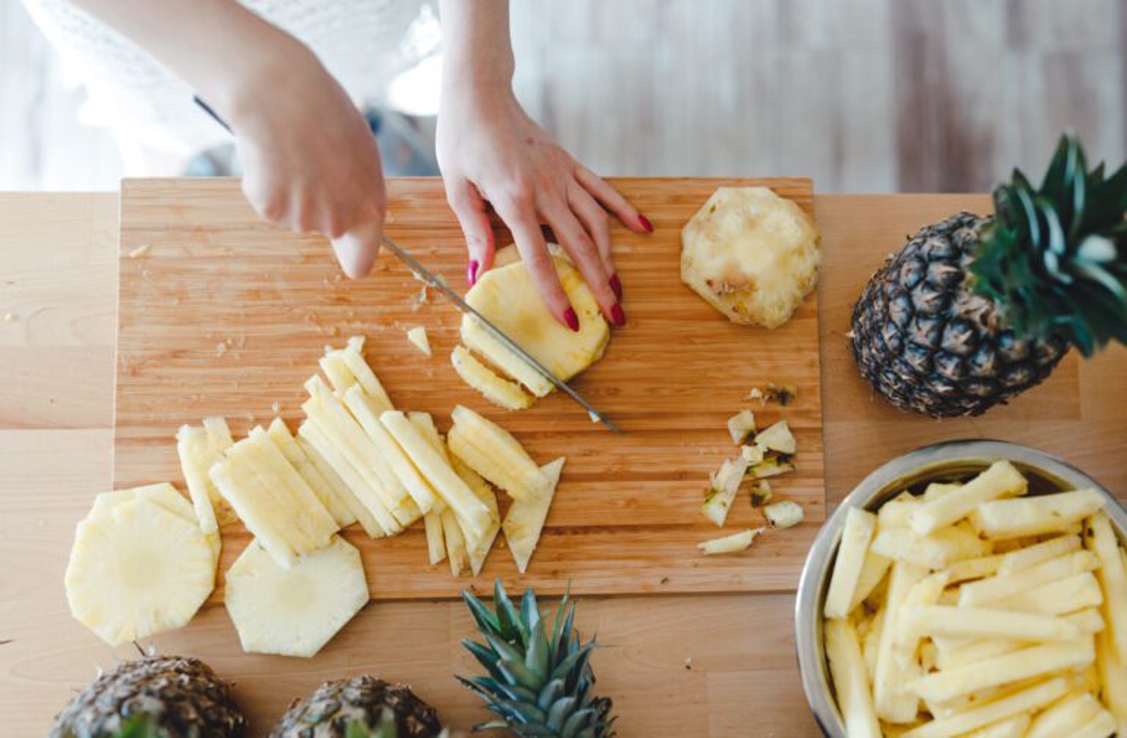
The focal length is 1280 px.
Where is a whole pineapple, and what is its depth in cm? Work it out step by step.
Position in the image: (1000, 292)
Endpoints: (870, 383), (1126, 201)
Apparent size = √((1126 − 870)² + (383 − 201)²) = 314 px
Physical size ≈ 18.3 cm
Depth = focal length × physical size / apparent size = 1280 × 18.3 / 314 = 74.6 cm
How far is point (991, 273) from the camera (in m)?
0.711
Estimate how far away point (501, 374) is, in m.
0.877
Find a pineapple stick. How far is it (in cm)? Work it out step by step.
Position in the image: (354, 445)
Endpoints: (307, 383), (407, 521)
Apparent size = √((407 − 307)² + (521 − 383)²) = 170 px
Physical size ≈ 11.4 cm
Depth = focal length × physical size / apparent size = 1280 × 11.4 / 170 = 85.8 cm
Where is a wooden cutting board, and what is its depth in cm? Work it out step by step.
Position in the image: (647, 379)
Endpoints: (119, 297), (818, 467)
Apparent size = √((818 − 119)² + (467 − 297)²) = 719 px
Physical size ≈ 49.3 cm
Depth = focal length × physical size / apparent size = 1280 × 49.3 / 719 = 87.8 cm
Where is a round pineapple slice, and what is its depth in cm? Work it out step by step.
Position in the image: (138, 571)
Endpoints: (68, 600), (209, 542)
Apparent size = √((209 − 68)² + (600 − 542)²) = 152 px
Physical size ≈ 10.0 cm
Depth = focal length × physical size / apparent size = 1280 × 10.0 / 152 = 84.2 cm
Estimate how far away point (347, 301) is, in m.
0.880
